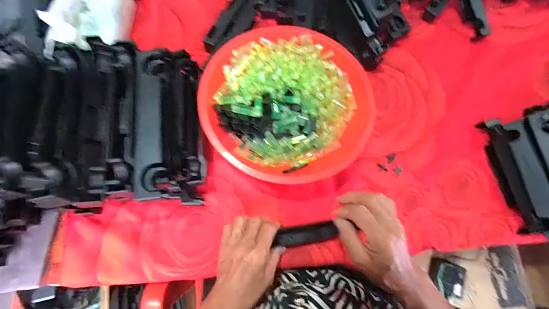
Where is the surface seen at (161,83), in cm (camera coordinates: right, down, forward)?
(-14.5, -9.1, 34.7)

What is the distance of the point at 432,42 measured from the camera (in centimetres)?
55.3

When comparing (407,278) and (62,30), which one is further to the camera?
(62,30)

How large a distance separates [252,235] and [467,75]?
509 millimetres

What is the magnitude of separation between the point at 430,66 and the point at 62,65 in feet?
1.999

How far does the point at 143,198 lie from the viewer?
30.3 cm

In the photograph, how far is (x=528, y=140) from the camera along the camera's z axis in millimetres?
445

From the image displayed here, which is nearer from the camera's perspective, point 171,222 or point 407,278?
point 407,278

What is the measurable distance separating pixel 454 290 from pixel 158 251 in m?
0.704

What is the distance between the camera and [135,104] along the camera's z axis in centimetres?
32.6

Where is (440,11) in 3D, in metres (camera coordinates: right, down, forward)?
(0.343, -0.294, 0.558)

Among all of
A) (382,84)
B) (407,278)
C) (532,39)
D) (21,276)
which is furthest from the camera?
(532,39)

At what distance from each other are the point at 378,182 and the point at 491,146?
22.5 centimetres

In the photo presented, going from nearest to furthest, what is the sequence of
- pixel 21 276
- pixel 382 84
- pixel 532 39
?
1. pixel 21 276
2. pixel 382 84
3. pixel 532 39

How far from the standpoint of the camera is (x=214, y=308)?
1.052ft

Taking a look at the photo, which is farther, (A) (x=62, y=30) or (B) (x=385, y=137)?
(B) (x=385, y=137)

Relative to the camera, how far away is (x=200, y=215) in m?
0.408

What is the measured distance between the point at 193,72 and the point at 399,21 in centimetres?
40.6

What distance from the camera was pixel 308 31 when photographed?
43.9 cm

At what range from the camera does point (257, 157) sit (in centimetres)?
40.5

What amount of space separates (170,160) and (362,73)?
31.0 cm

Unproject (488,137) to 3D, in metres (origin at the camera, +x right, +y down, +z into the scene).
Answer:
(0.380, -0.031, 0.481)

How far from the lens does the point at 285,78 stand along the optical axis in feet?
1.400
